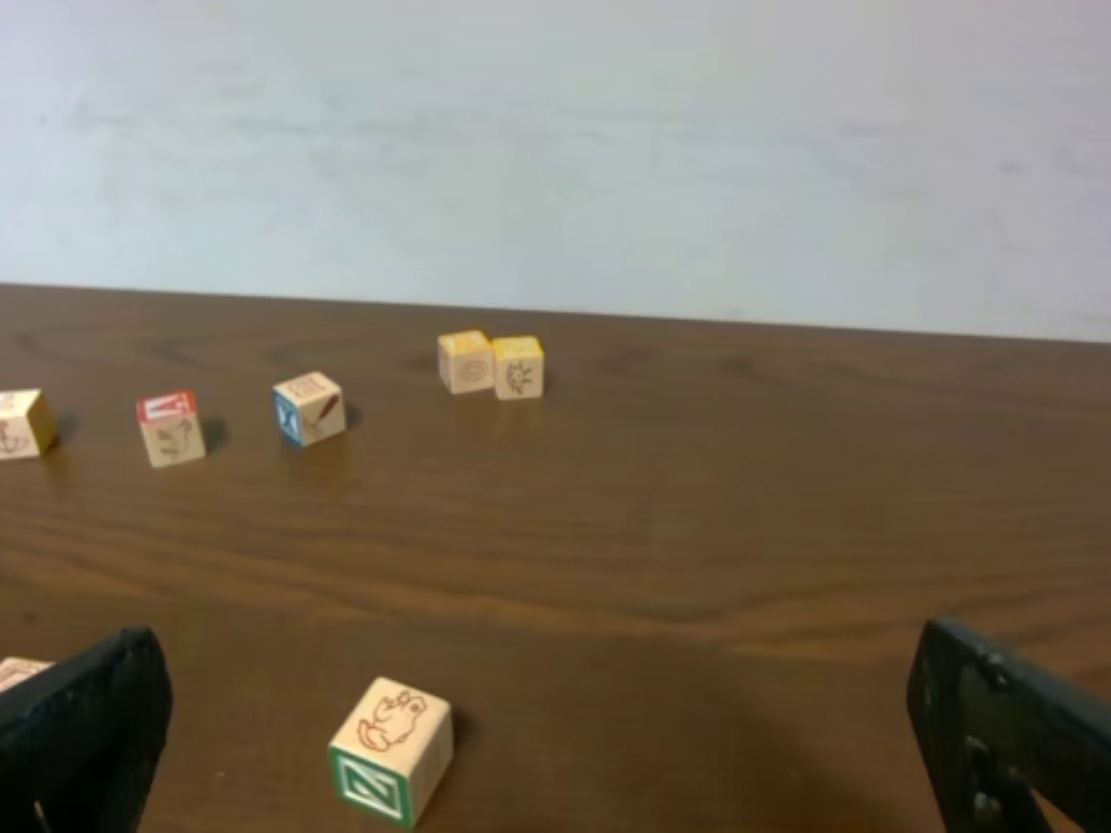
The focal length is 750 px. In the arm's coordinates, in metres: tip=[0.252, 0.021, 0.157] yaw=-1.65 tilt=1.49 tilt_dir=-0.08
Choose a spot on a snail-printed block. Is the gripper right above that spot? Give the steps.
Snail-printed block: pixel (394, 739)
Where the gripper would land: below the picture
Offset right in the picture ≈ -0.043 m
Offset up in the picture ≈ 0.095 m
Picture right, in the arm's axes = (cos(yaw), sin(yaw)) = (cos(-1.65), sin(-1.65)) = (-0.079, -0.997)
Picture up, in the arm's axes = (-sin(yaw), cos(yaw)) = (0.997, -0.079)
Move = offset right * picture right + offset up * picture up = -0.043 * (-0.079, -0.997) + 0.095 * (0.997, -0.079) = (0.098, 0.035) m
Target = tip + move = (0.252, 0.021) + (0.098, 0.035) = (0.350, 0.056) m
Distance to move = sqrt(0.098^2 + 0.035^2) = 0.104 m
Lined up (within 0.02 m)? 0.104 >= 0.02, so no
